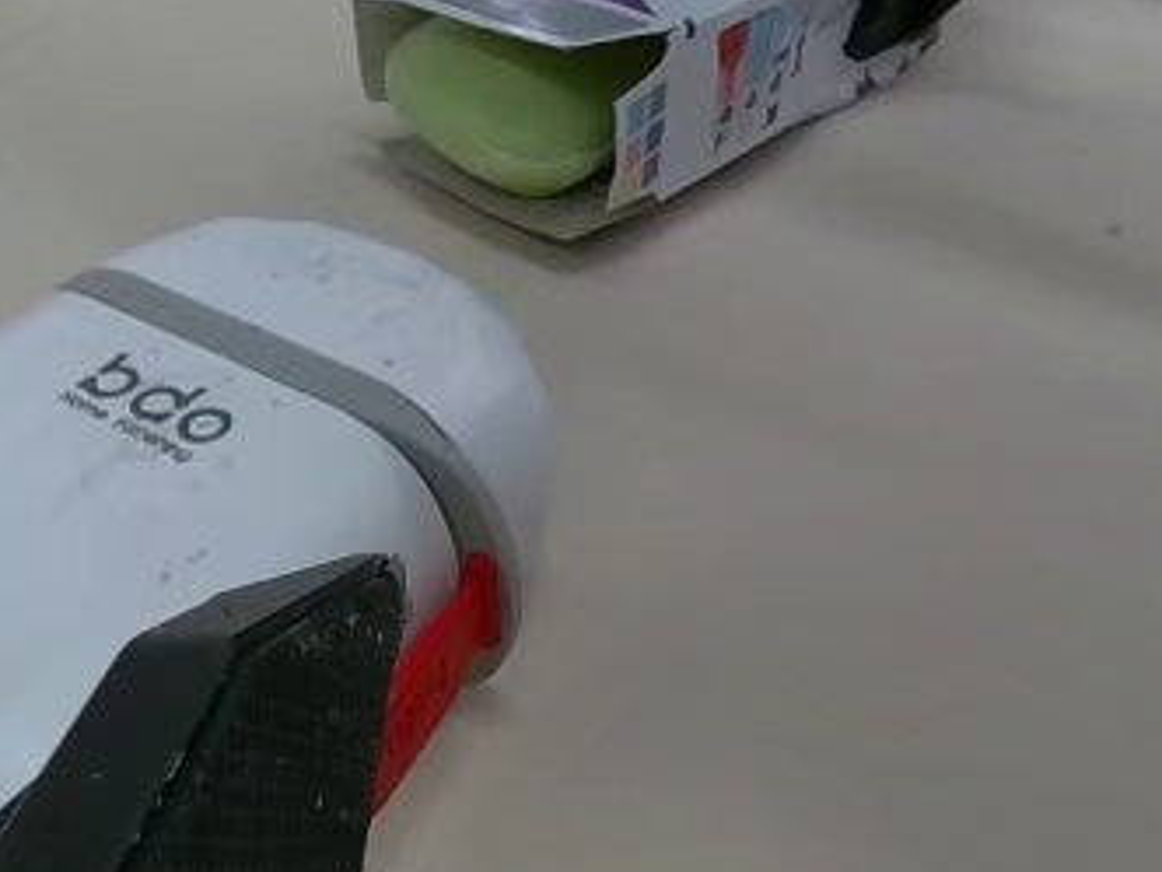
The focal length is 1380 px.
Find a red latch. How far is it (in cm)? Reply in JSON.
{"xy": [467, 628], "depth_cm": 17.4}
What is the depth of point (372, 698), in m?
0.097
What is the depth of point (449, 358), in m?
0.179
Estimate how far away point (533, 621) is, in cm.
19.7
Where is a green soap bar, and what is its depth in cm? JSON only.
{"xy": [516, 113], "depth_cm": 26.3}
